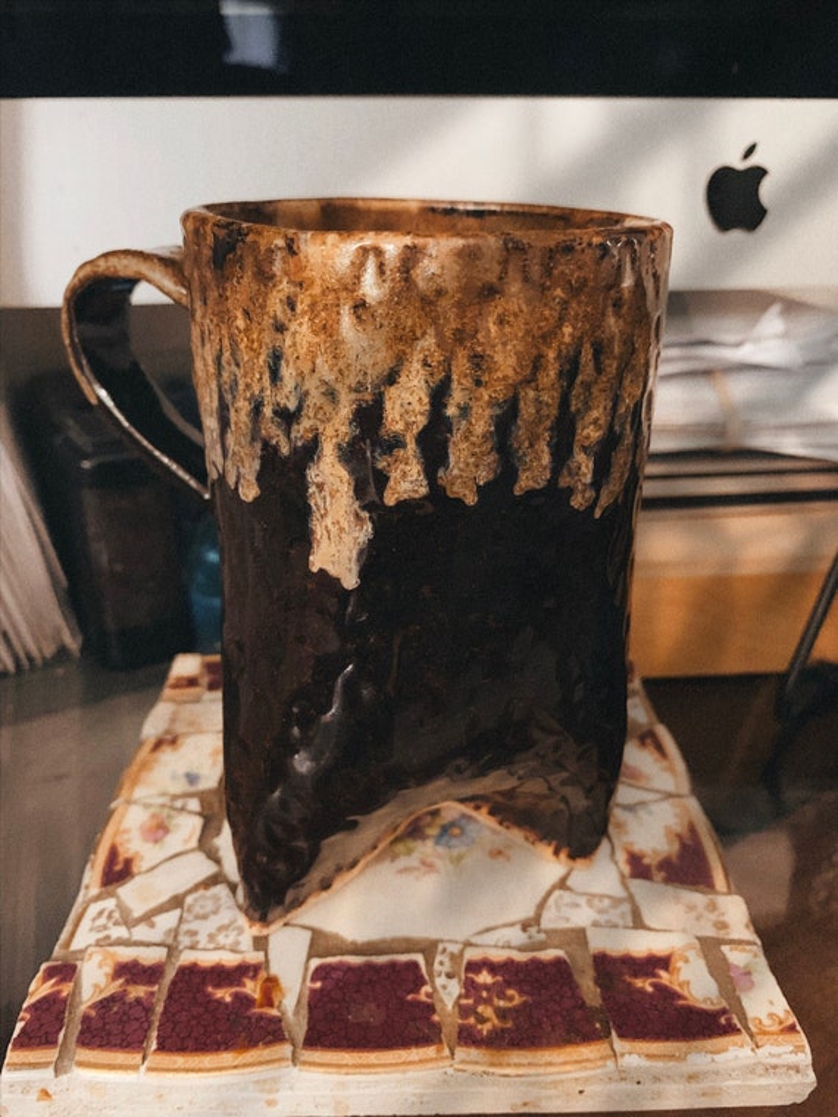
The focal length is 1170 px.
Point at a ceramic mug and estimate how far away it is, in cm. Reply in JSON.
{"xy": [405, 504], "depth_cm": 18.3}
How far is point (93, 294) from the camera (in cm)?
21.3
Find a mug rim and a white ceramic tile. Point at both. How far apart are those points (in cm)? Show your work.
Mug rim: at (424, 209), depth ≈ 22.5 cm
White ceramic tile: at (437, 884), depth ≈ 23.1 cm
Offset in the image plane ≈ 13.2 cm
Depth offset = 23.1 − 22.5 = 0.6 cm
Distance = √(offset in the image plane² + depth offset²) = √(13.2² + 0.6²) = 13.2 cm
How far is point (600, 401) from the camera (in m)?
0.184
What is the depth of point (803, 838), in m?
0.258
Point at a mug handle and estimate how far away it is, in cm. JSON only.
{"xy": [121, 365], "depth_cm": 22.3}
